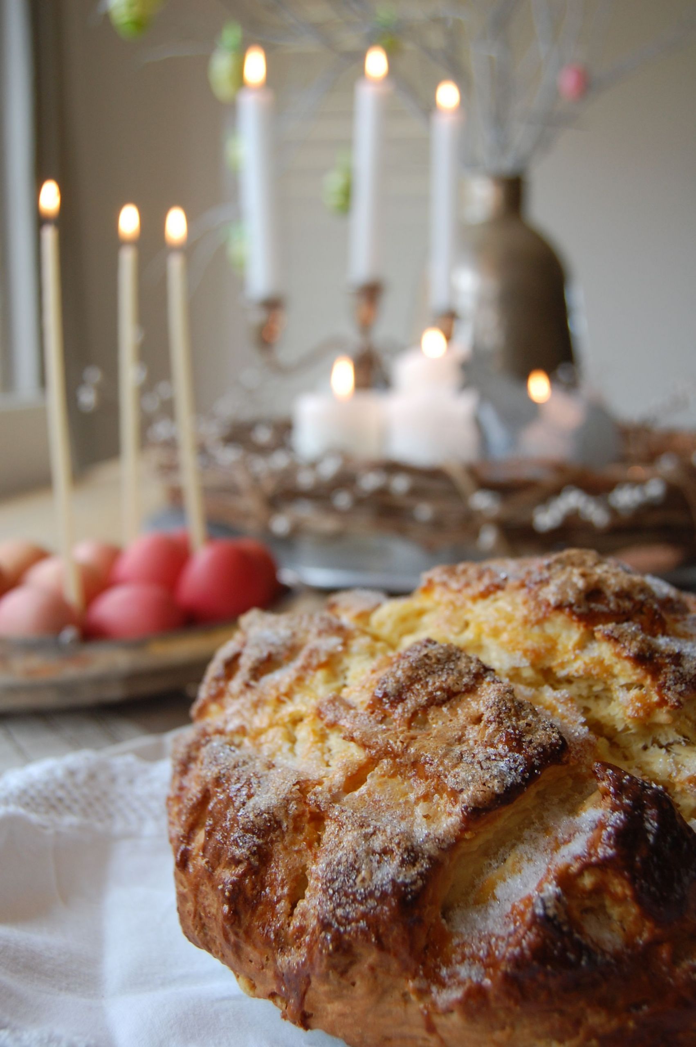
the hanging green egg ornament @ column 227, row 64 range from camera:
104.7 centimeters
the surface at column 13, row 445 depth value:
116.5 centimeters
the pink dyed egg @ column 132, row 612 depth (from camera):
61.9 centimeters
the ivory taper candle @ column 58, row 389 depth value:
64.9 centimeters
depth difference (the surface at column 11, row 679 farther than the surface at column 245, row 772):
12.8 centimeters
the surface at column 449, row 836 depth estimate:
42.7 centimeters
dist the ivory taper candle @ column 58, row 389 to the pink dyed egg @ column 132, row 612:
12.6 centimeters
